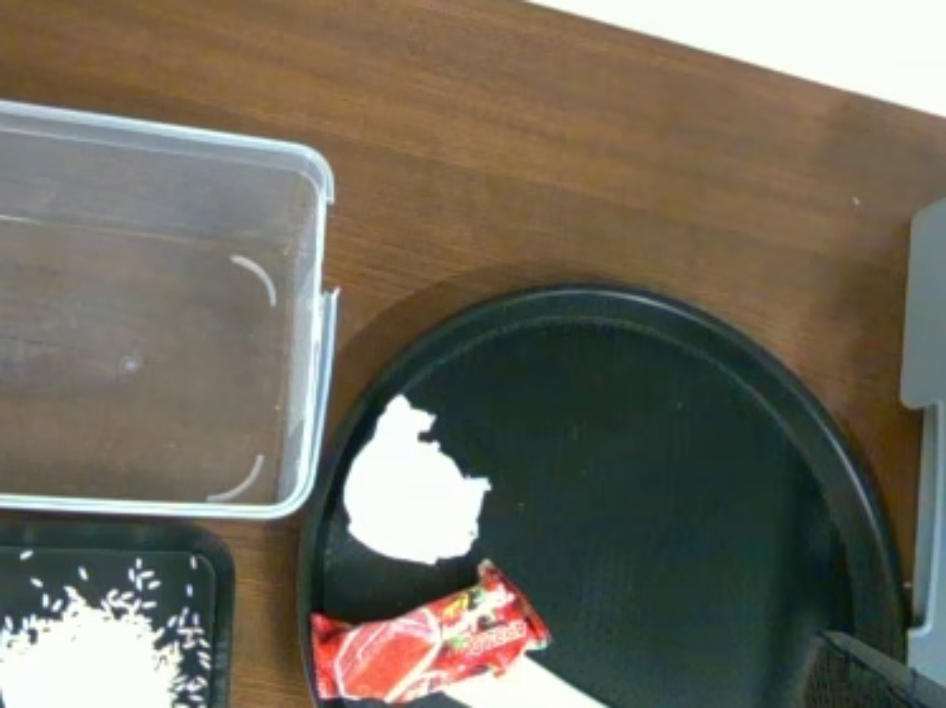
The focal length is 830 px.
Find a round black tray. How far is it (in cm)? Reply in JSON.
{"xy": [684, 527], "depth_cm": 50.2}
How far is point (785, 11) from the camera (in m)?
0.577
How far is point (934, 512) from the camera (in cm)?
51.9
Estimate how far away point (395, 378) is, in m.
0.476
